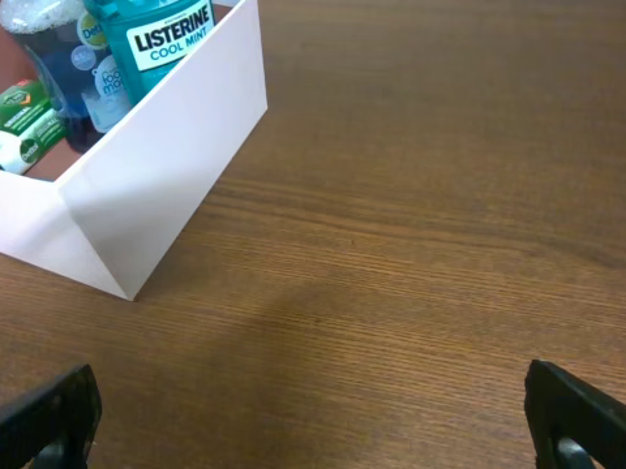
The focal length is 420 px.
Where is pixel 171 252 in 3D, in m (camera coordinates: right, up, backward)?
(-0.087, -0.011, -0.256)

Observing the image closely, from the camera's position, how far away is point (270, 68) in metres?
0.38

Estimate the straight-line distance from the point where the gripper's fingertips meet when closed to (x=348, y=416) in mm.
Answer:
117

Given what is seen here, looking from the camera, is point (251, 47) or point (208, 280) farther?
point (251, 47)

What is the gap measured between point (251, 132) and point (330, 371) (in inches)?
7.67

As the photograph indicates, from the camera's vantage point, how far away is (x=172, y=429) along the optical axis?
0.20 m

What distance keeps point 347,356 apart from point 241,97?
188mm

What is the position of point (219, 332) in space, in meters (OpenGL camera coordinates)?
(-0.050, -0.052, -0.224)

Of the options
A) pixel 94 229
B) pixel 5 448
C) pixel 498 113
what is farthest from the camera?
pixel 498 113

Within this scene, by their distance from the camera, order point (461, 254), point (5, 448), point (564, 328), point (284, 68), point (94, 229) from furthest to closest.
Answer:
1. point (284, 68)
2. point (461, 254)
3. point (564, 328)
4. point (94, 229)
5. point (5, 448)

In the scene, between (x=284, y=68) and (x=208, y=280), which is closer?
(x=208, y=280)

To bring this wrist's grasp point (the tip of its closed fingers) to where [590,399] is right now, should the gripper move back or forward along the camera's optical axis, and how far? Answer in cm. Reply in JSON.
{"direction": "back", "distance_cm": 2.3}

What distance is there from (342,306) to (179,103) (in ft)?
0.46

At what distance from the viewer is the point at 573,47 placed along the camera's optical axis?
0.41m

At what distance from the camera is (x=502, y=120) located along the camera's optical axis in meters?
0.34

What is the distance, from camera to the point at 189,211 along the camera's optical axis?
0.27 m

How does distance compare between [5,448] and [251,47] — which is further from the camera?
[251,47]

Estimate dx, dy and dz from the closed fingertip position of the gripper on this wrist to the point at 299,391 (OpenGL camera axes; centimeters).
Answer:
(-0.4, -4.2, -11.1)

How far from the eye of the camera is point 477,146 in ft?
1.04

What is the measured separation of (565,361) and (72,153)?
34.3 centimetres

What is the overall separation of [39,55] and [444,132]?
27.8 cm

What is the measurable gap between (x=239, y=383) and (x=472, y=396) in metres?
0.11

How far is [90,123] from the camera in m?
0.29

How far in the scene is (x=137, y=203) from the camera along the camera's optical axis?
21.3 cm

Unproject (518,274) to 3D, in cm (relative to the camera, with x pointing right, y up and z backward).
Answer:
(11.9, -2.3, -24.8)

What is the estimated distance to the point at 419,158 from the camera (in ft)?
1.01

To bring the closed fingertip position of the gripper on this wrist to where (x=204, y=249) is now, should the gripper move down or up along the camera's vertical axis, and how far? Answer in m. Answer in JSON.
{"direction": "up", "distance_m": 0.025}
